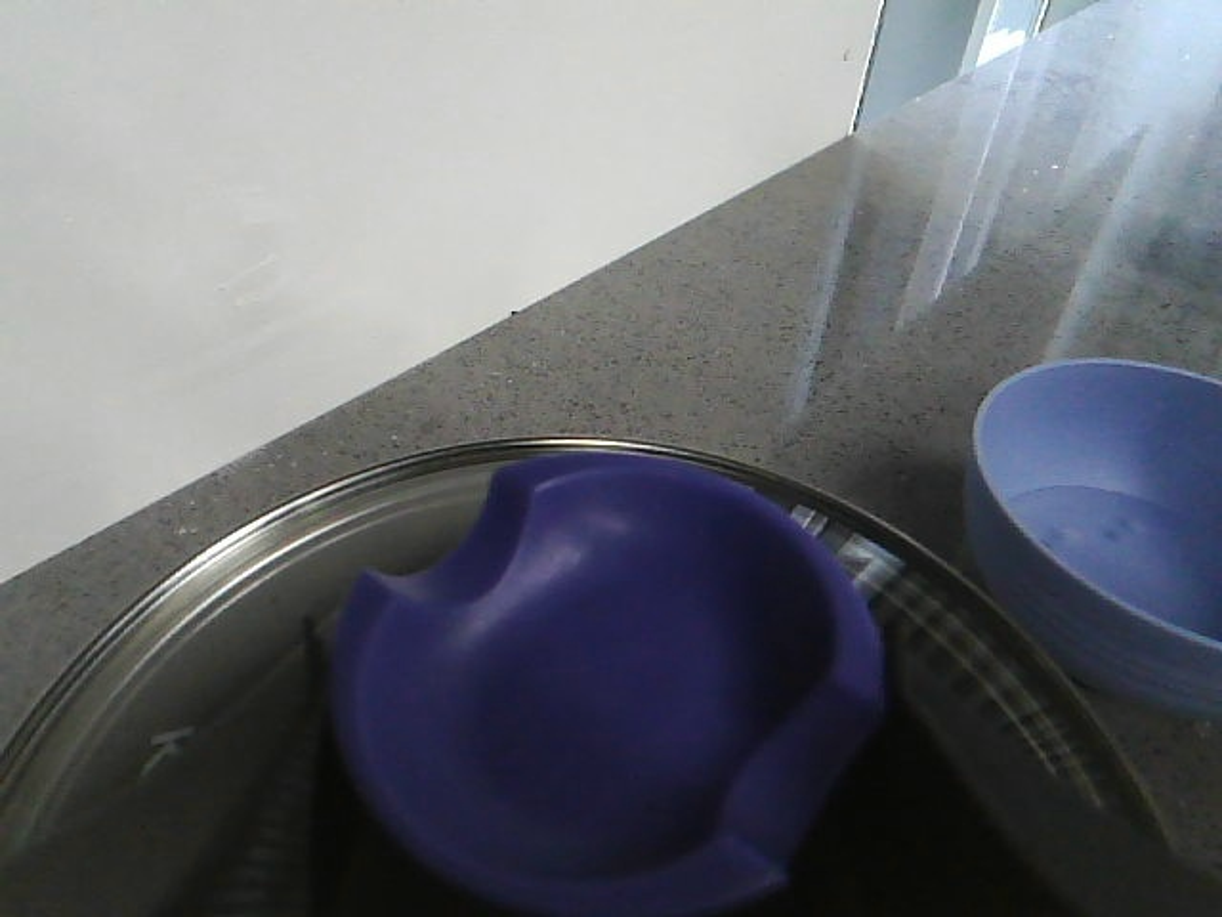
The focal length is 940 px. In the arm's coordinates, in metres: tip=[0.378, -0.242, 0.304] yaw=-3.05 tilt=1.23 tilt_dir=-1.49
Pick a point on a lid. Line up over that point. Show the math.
Lid: pixel (193, 633)
Spot straight below the gripper: (608, 688)
Offset right in the image ~ -0.071 m
Offset up in the image ~ 0.038 m
Image right, in the arm's axes = (cos(yaw), sin(yaw)) = (cos(-3.05), sin(-3.05)) = (-0.996, -0.091)
Image up, in the arm's axes = (-sin(yaw), cos(yaw)) = (0.091, -0.996)
Move = offset right * image right + offset up * image up = -0.071 * (-0.996, -0.091) + 0.038 * (0.091, -0.996) = (0.074, -0.031) m
Target = tip + move = (0.378, -0.242) + (0.074, -0.031) = (0.452, -0.273) m
Distance to move = sqrt(0.074**2 + (-0.031)**2) = 0.080 m
Already lined up (within 0.02 m)? 0.080 >= 0.02, so no
